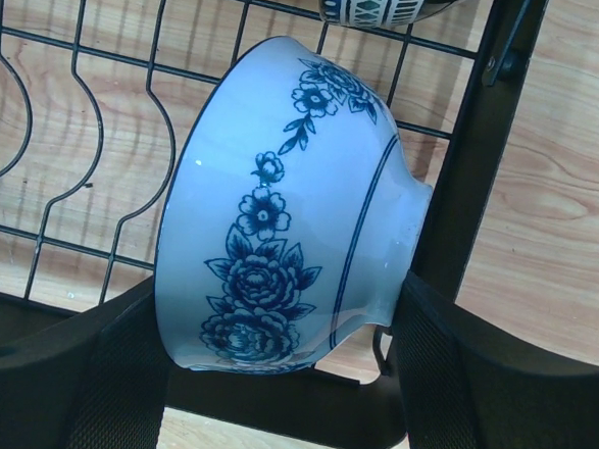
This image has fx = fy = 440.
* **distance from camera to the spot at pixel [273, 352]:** 4.4 inches
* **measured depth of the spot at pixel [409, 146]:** 8.5 inches
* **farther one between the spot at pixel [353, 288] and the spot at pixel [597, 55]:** The spot at pixel [597, 55]
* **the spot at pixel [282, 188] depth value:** 4.0 inches
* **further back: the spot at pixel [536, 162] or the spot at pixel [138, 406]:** The spot at pixel [536, 162]
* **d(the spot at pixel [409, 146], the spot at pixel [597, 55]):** 3.9 inches
